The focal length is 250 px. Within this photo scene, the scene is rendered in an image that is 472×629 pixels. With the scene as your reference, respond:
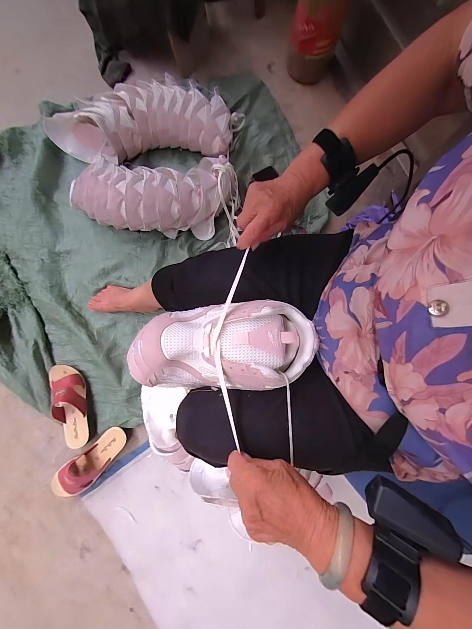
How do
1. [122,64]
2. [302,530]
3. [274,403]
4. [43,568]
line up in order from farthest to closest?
[122,64] > [43,568] > [274,403] > [302,530]

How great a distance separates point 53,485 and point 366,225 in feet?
3.117

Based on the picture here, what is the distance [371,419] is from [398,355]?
0.377 feet

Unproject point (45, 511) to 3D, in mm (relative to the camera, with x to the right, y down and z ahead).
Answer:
(-504, 523, 655)

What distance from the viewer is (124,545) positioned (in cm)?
63.8

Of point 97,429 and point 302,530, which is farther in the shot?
point 97,429

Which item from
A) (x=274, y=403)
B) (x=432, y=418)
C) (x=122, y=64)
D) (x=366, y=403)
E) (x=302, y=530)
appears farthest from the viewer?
(x=122, y=64)

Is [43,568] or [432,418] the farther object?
[43,568]

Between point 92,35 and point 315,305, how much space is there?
1.227 m

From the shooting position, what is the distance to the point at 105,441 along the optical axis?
0.658 metres

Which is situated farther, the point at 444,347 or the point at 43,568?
the point at 43,568

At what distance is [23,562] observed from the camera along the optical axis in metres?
0.636

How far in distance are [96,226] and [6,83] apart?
60.3cm

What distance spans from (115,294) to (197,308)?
1.401 ft

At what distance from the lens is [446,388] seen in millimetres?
180

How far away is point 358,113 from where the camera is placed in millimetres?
289

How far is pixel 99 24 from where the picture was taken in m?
0.805

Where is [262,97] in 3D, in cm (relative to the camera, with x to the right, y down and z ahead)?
(9.5, -78.5, 89.6)

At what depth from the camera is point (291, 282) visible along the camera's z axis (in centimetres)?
39.2

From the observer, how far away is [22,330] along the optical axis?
716mm

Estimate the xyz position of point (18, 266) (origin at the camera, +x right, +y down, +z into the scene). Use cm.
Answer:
(-65.2, -14.5, 74.2)

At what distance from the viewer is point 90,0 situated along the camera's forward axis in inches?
29.96

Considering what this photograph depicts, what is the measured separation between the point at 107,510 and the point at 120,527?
2.06 inches
